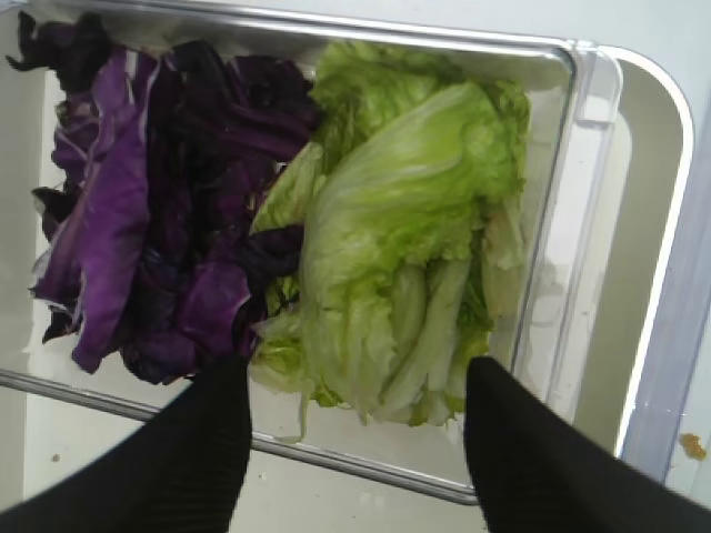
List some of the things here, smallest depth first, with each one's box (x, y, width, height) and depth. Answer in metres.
1. clear plastic container: [0, 1, 622, 503], 0.147 m
2. green lettuce: [252, 43, 277, 382], 0.157 m
3. purple cabbage: [9, 13, 311, 370], 0.192 m

